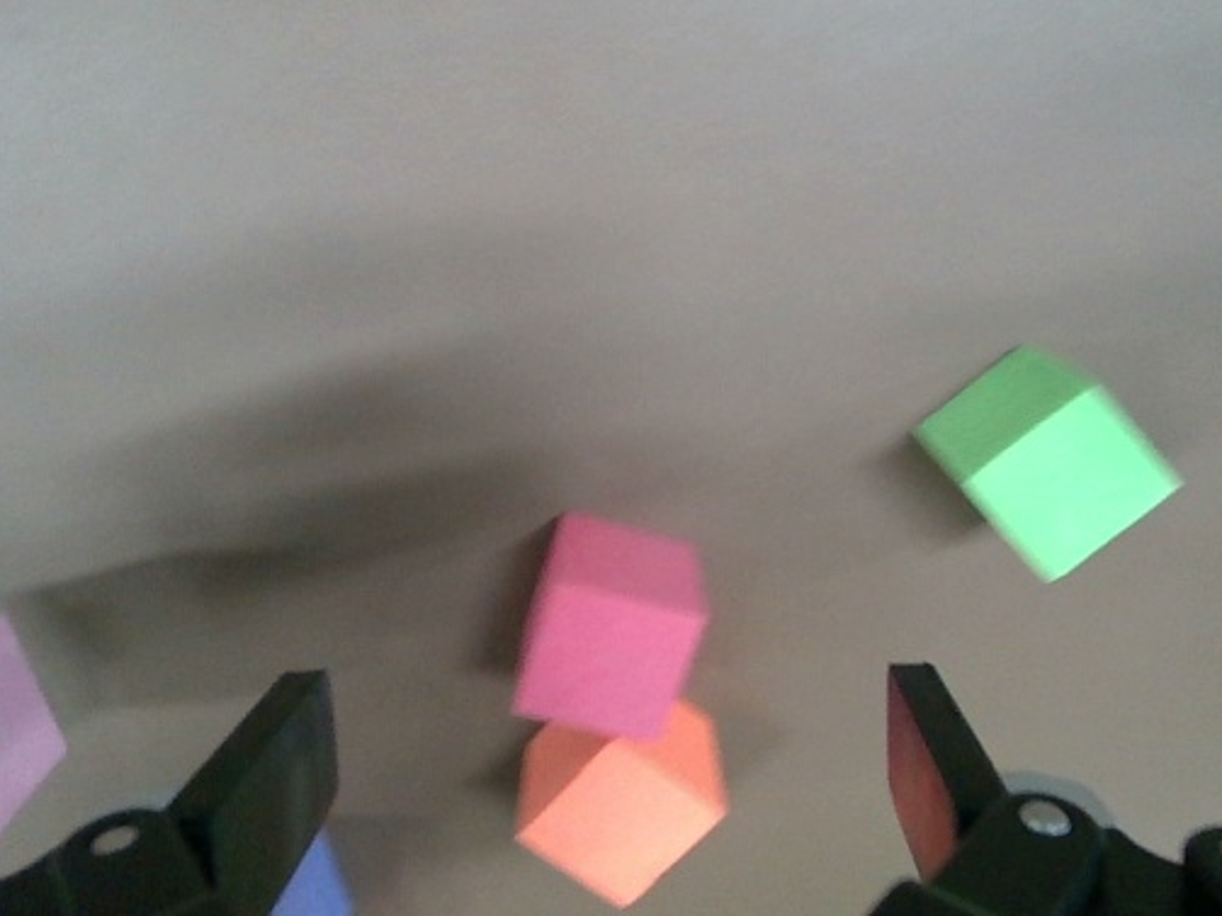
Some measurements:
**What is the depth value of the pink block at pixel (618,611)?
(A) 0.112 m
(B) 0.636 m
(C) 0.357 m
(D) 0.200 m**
C

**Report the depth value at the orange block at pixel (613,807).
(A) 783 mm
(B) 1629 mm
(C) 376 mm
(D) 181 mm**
C

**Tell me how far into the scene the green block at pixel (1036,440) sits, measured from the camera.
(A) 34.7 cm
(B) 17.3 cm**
A

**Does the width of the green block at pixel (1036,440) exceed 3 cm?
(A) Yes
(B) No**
A

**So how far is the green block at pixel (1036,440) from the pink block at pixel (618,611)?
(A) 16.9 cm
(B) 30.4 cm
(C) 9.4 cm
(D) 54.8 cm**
A

